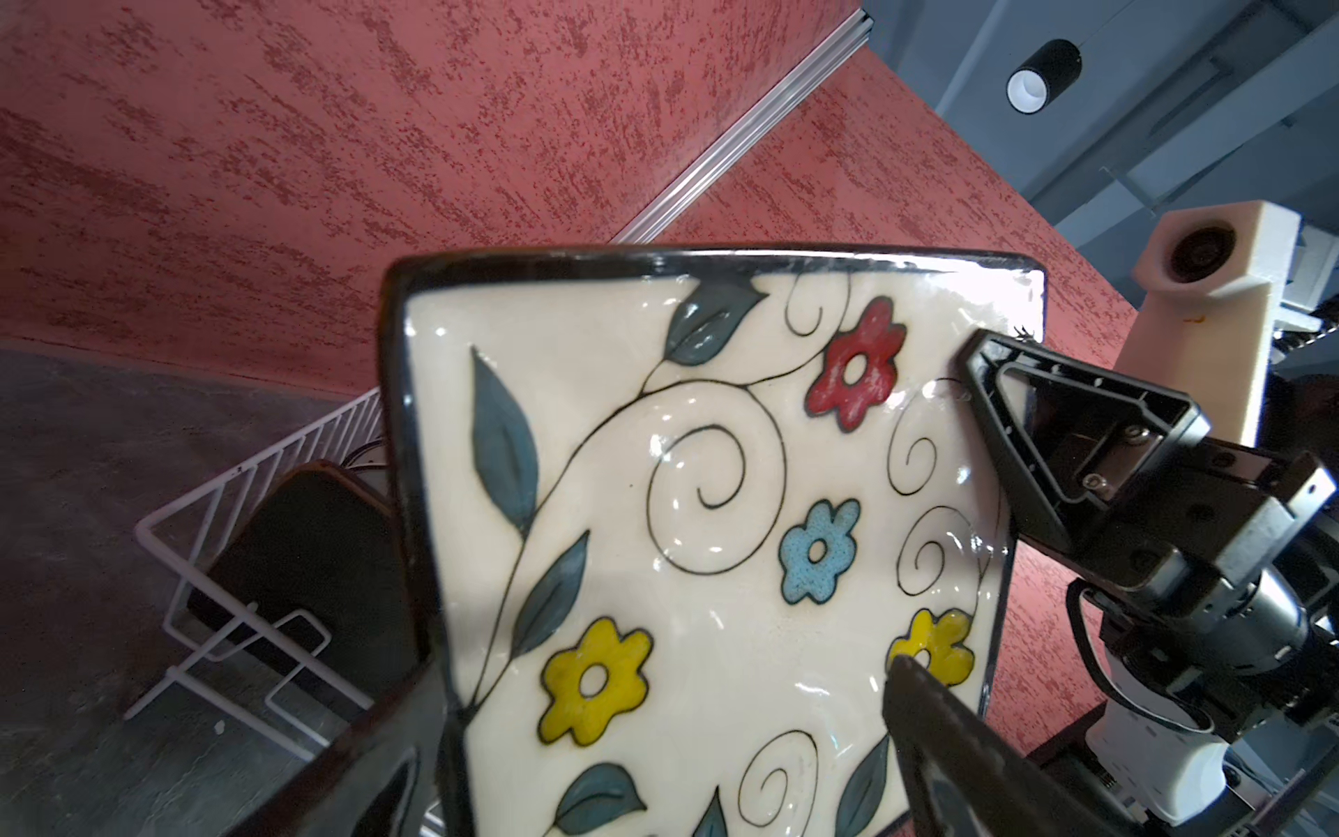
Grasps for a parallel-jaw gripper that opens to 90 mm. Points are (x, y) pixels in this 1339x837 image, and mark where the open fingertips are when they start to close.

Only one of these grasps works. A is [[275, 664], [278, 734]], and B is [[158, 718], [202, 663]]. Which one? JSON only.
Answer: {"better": "B", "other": "finger_hits_object"}

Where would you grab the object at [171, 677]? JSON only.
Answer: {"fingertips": [[204, 749], [244, 684]]}

